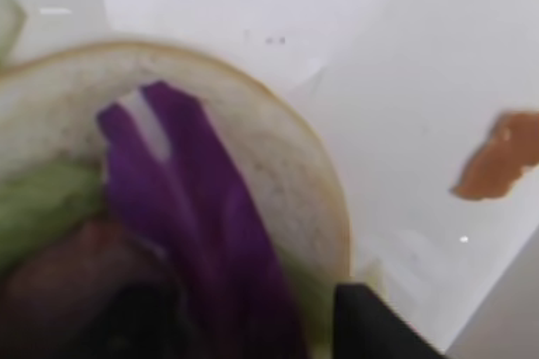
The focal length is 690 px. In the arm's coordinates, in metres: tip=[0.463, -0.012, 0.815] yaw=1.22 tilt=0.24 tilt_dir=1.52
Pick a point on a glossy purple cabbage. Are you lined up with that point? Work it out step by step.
Glossy purple cabbage: pixel (211, 337)
Spot straight below the gripper: (247, 334)
Error right in the picture ≈ -0.008 m
Error up in the picture ≈ 0.005 m
Picture right, in the arm's axes = (cos(yaw), sin(yaw)) = (cos(1.22), sin(1.22)) = (0.344, 0.939)
Picture up, in the arm's axes = (-sin(yaw), cos(yaw)) = (-0.939, 0.344)
Move = error right × picture right + error up × picture up = -0.008 × (0.344, 0.939) + 0.005 × (-0.939, 0.344) = (-0.007, -0.006) m
New position = tip + move = (0.463, -0.012) + (-0.007, -0.006) = (0.456, -0.018) m
Distance to move = √((-0.007)² + (-0.006)²) = 0.009 m
Lined up (within 0.02 m)? 0.009 < 0.02, so yes
